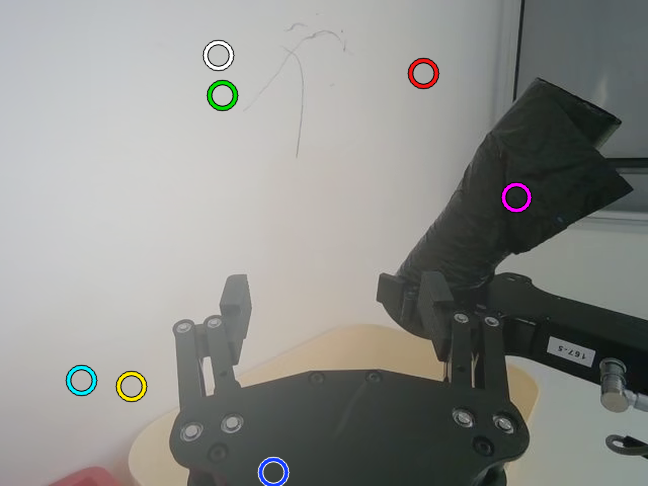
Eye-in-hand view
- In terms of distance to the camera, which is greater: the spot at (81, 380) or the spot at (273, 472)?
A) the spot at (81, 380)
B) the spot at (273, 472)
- A
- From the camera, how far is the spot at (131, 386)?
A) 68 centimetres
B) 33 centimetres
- B
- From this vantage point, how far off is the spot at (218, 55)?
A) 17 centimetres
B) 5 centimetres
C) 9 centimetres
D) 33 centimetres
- D
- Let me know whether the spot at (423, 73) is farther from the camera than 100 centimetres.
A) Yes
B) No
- B
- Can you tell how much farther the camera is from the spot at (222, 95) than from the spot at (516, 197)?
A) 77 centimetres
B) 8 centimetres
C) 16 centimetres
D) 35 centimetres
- C
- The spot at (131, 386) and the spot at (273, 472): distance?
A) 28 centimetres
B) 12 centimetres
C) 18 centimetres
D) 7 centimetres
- A
